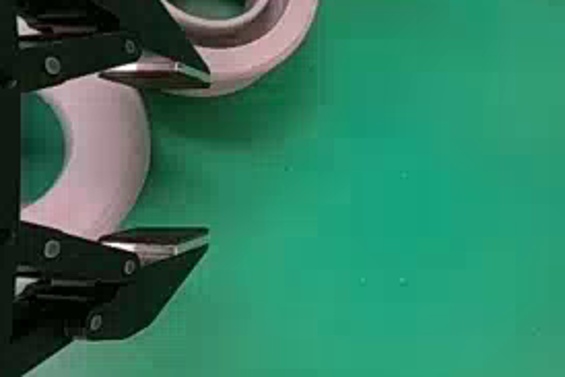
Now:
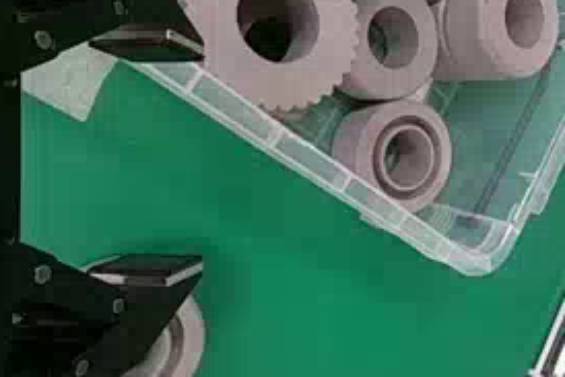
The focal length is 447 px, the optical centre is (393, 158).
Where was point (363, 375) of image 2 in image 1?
[522, 90]
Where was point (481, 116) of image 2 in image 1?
out of view
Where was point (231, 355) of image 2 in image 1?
[357, 53]
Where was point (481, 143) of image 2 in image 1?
out of view
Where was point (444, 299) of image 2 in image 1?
out of view
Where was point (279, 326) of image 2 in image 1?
[403, 16]
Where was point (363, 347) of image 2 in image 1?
[511, 51]
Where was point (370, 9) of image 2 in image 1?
out of view
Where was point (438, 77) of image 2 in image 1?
out of view
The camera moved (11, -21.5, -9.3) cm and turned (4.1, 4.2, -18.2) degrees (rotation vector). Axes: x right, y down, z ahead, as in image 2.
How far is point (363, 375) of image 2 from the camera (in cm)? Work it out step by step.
In image 1: (522, 90)
Lens distortion: small
With the camera's turn undone = (522, 90) rotated by (-4.1, -4.2, 18.2) degrees = (496, 160)
Shift in y = 160 - 375 = -215 px
Pixels from centre = 160 - 158 = 2 px
Depth = (focal length * move down - pixels from centre * move ahead) / shift = (447 * (-21.5) - 2 * (-9.3)) / (-215) = (-9610.5 - (-18.6)) / (-215) = -9591.9 / (-215) = 44.6 cm
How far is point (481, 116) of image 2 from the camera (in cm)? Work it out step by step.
In image 1: out of view, so can't triangulate
Depth by eye ≈ 43.0 cm
